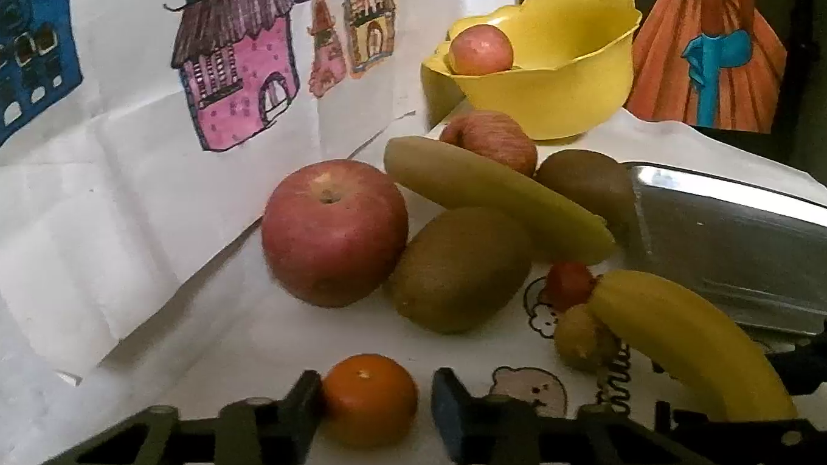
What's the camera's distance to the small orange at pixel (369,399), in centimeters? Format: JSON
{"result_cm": 13.2}
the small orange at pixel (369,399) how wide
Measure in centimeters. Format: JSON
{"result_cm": 3.0}
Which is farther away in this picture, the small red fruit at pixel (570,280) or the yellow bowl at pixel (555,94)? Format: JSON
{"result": "yellow bowl"}
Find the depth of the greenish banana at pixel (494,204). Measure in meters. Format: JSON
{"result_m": 0.213}
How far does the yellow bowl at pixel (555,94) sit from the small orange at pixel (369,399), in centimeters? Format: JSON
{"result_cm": 30.3}
